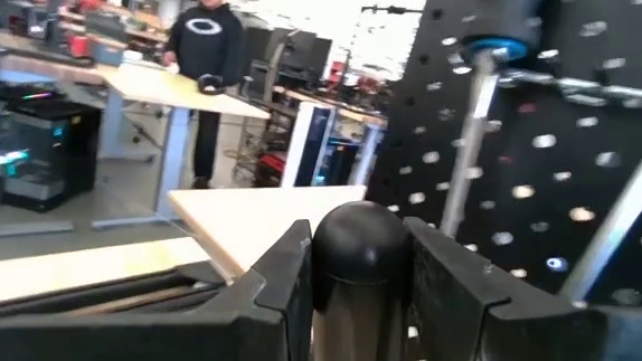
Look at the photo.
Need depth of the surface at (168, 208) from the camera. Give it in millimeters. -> It's roughly 2058 millimeters from the lens.
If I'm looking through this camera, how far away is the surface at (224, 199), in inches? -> The surface at (224, 199) sits about 35.1 inches away.
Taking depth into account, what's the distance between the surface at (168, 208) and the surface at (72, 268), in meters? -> Just about 1.631 meters.
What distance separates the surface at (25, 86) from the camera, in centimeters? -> It's about 207.5 centimeters away.
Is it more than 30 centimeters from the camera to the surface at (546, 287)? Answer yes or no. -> No.
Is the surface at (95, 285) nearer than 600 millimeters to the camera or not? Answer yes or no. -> Yes.
